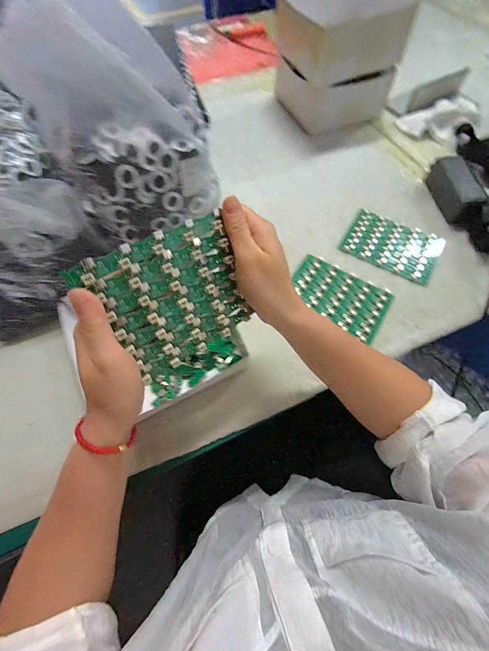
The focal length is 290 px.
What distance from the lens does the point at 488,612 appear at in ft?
0.574

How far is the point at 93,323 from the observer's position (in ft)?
0.719

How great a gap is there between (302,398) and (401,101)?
2.460 feet

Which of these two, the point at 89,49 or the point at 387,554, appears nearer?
the point at 387,554

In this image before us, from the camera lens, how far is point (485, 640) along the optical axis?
6.75 inches

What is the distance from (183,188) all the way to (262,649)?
483 mm

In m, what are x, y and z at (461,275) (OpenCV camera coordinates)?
(0.364, -0.083, 0.484)

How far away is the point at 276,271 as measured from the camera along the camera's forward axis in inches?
10.43

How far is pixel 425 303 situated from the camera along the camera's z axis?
0.471 m

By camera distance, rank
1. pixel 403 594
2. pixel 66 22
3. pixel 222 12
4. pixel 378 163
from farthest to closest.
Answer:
1. pixel 222 12
2. pixel 378 163
3. pixel 66 22
4. pixel 403 594

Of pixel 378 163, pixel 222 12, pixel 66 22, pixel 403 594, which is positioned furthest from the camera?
pixel 222 12

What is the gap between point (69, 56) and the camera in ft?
0.919

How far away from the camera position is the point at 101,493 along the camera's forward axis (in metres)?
0.261

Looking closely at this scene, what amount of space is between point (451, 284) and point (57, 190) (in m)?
0.609

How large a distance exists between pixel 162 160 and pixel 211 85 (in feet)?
1.738

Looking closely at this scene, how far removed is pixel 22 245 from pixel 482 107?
1.210 meters

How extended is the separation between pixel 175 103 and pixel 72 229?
21.7cm

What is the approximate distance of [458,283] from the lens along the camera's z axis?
0.481 meters

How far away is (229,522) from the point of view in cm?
44.8

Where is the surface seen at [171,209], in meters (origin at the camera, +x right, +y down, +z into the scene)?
(-0.106, -0.169, 0.420)

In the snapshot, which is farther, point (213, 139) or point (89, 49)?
point (213, 139)

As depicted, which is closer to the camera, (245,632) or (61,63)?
(245,632)

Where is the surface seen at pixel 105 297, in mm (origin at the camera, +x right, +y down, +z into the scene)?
(-111, -23, 231)
